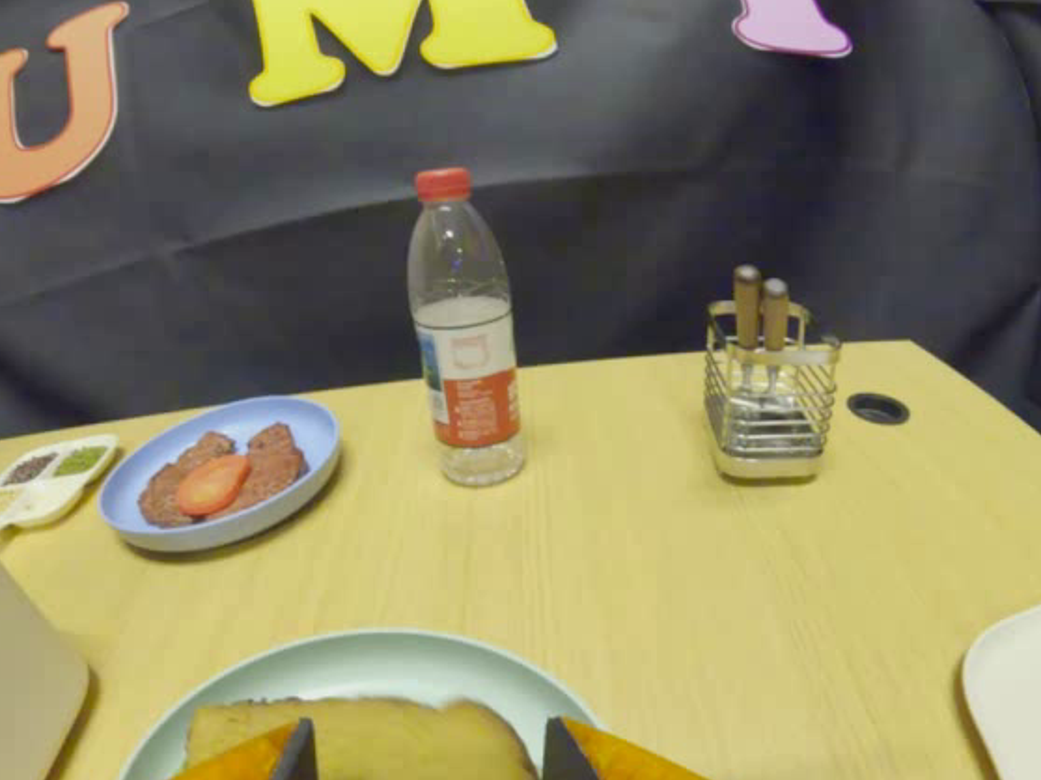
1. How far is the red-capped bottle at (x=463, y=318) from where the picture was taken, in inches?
About 14.2 inches
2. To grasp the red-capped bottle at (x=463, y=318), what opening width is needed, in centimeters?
About 5.9 centimeters
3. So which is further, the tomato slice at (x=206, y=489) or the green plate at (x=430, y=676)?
The tomato slice
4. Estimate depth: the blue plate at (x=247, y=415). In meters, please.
About 0.554 meters
